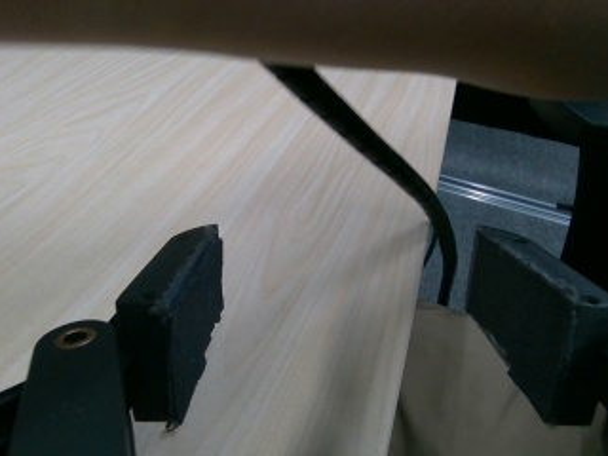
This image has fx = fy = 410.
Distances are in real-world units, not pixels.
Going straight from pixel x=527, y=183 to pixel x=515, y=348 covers 1363 millimeters.
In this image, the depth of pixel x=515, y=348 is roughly 87 millimeters.
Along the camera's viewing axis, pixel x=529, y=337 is 83 millimeters out.
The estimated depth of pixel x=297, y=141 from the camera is 298 millimeters.
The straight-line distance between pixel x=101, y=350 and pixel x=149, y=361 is 9 millimeters.
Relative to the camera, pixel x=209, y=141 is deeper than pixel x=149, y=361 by 219 millimeters.
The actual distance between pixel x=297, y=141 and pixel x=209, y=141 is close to 62 millimeters.
